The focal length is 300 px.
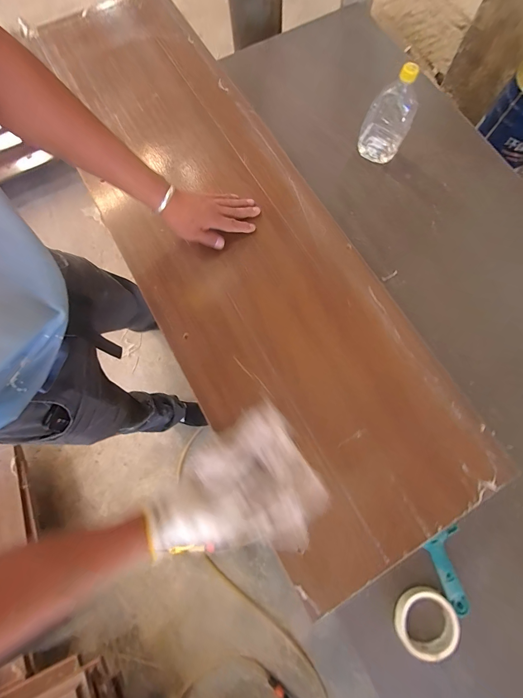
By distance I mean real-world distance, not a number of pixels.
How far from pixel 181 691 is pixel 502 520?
3.694ft

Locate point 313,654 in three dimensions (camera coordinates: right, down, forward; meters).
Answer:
(0.171, 0.986, 1.045)

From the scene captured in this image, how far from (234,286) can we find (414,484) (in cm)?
43.1

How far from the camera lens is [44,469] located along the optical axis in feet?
3.828

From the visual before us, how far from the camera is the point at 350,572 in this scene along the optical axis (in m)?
0.447

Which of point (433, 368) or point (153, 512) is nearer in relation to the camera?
point (153, 512)

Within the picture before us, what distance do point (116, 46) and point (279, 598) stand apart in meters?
1.634

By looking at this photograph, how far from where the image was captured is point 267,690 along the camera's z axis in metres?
1.037

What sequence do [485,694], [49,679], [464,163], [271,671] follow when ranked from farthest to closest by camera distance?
1. [271,671]
2. [49,679]
3. [464,163]
4. [485,694]

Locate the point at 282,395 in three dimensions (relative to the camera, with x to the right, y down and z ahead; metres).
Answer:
(0.035, 0.073, 0.496)

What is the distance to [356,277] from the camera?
0.535 metres

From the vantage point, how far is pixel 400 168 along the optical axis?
0.687m

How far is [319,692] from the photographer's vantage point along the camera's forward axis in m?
1.035

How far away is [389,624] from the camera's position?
0.534 m

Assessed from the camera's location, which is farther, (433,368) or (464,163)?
(464,163)

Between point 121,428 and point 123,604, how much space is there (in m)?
0.800

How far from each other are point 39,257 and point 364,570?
0.604 m

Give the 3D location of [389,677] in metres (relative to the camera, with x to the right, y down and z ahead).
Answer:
(0.202, 0.513, 0.506)

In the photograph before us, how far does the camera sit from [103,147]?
15.51 inches

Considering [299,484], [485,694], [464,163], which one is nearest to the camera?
[299,484]

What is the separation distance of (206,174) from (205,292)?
9.67 inches

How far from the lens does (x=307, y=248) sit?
0.548m

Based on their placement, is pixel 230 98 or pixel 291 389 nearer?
pixel 291 389
